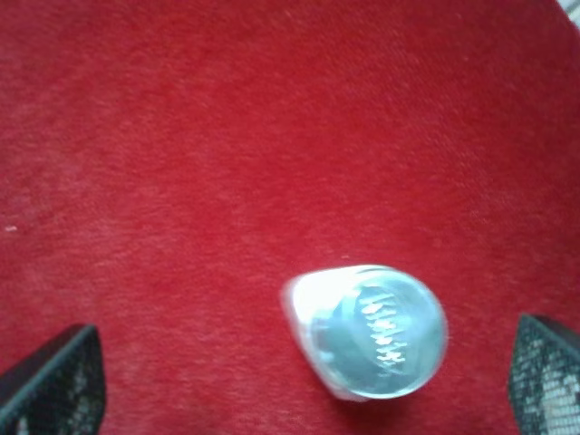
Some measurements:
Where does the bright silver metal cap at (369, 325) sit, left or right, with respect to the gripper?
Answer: Right.
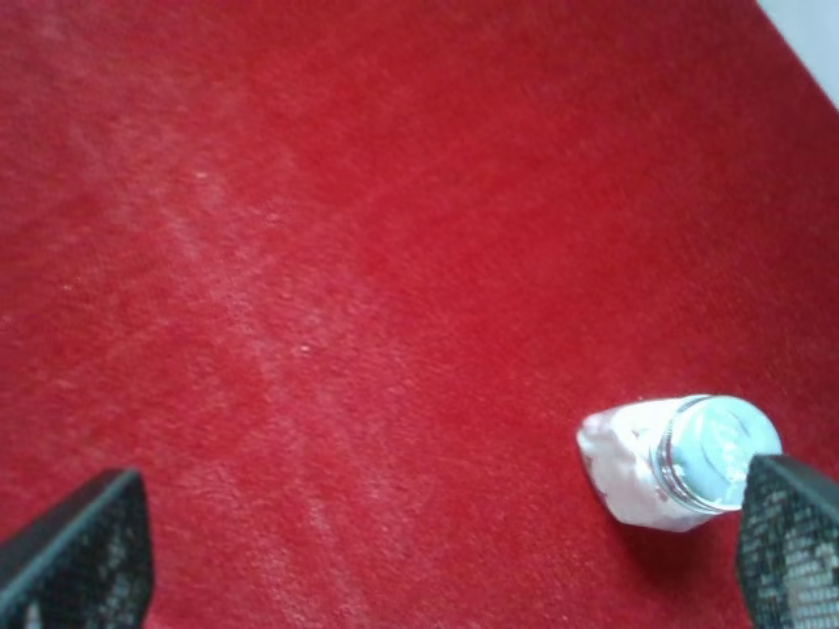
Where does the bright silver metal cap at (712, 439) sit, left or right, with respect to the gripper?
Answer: Right.
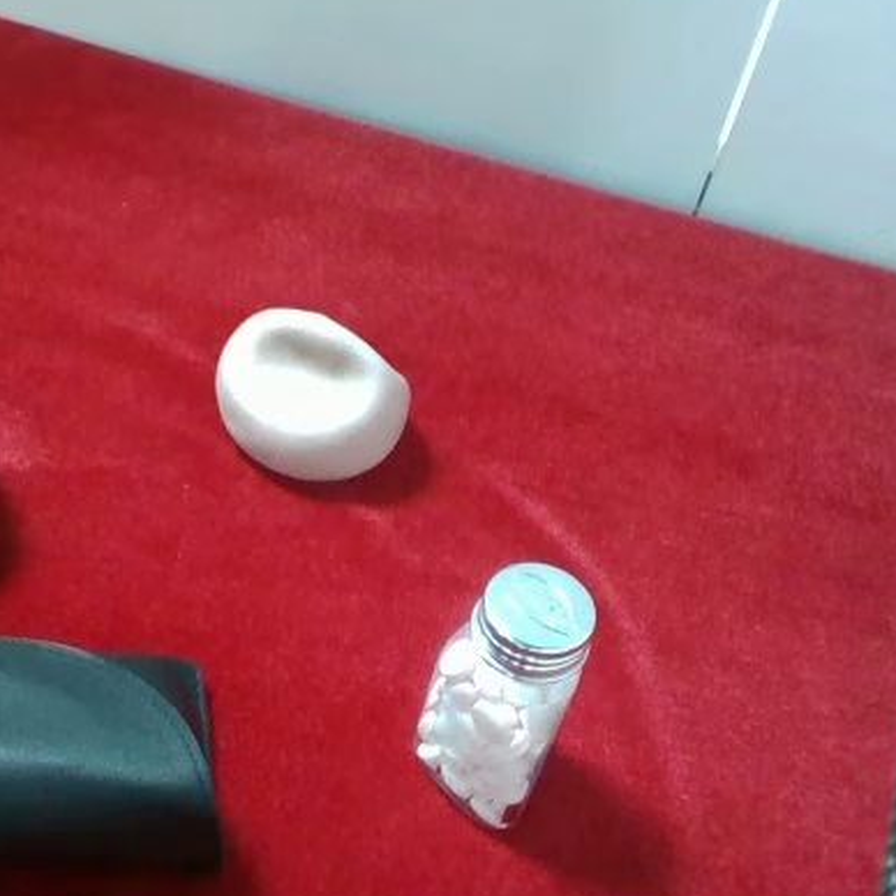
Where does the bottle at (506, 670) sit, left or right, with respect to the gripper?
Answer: Right.
